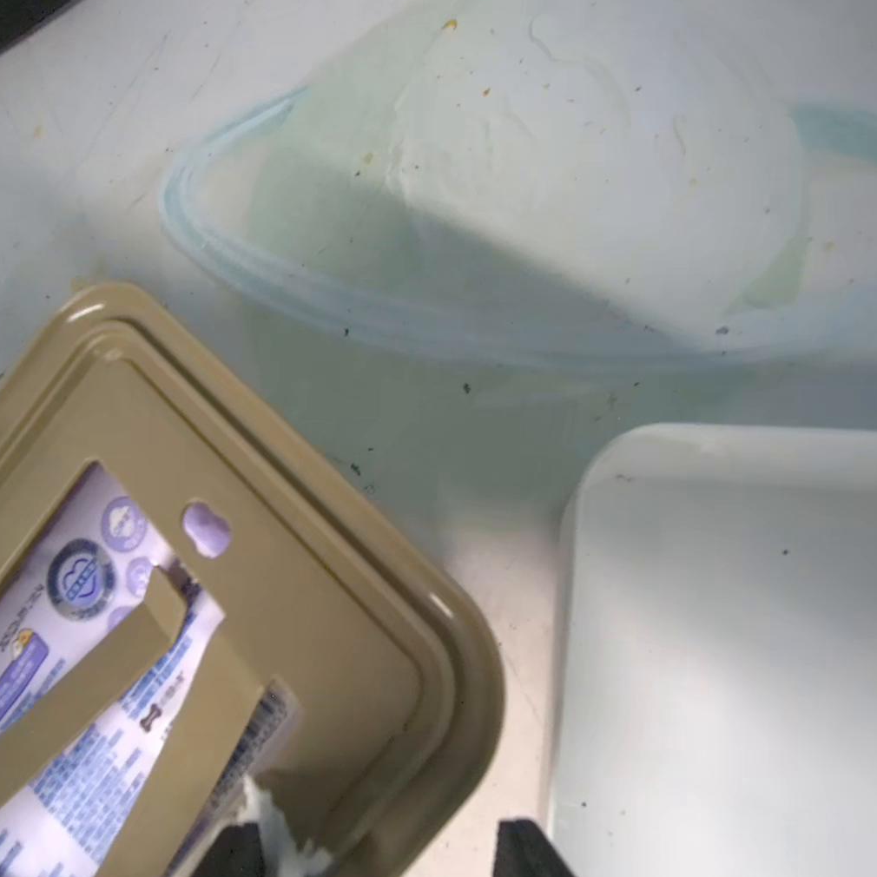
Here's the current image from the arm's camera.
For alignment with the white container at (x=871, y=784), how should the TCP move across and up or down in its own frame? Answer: 14.7 cm to the right; 5.4 cm down
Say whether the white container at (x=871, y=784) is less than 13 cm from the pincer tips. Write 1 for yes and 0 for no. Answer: 0
